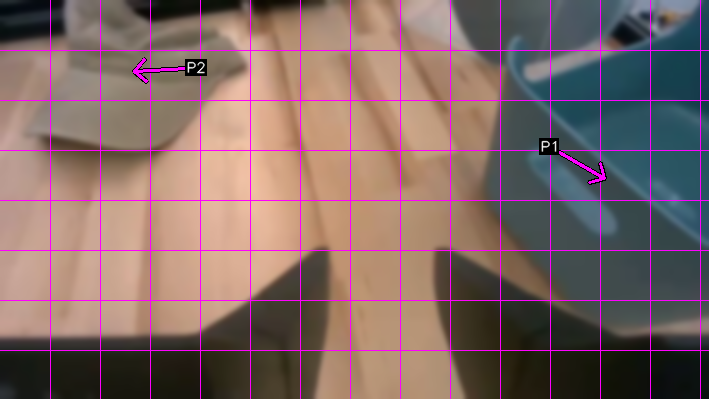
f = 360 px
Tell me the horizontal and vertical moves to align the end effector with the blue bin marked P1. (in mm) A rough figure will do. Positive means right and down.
(106, -7)
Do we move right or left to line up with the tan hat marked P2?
left
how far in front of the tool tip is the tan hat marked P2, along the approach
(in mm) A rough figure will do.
250
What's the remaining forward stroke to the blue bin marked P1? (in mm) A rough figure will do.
63
